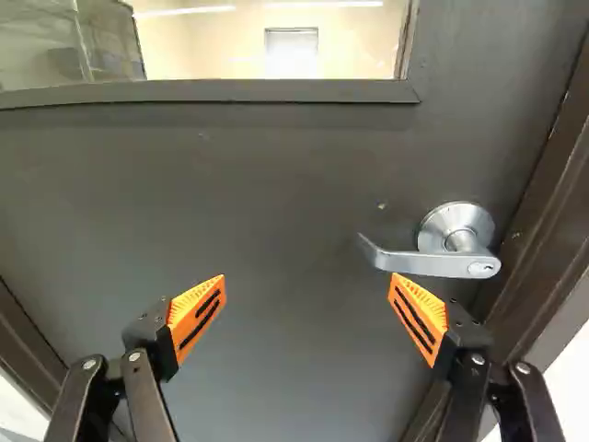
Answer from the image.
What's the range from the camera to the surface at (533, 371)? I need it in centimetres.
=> Somewhere near 9.5 centimetres.
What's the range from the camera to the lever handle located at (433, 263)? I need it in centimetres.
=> Somewhere near 22.8 centimetres.
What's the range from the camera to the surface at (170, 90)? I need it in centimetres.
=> Somewhere near 25.5 centimetres.
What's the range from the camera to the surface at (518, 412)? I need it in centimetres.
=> Somewhere near 8.8 centimetres.
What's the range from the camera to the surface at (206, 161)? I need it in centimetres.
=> Somewhere near 28.6 centimetres.
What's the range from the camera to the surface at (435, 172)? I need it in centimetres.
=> Somewhere near 25.6 centimetres.
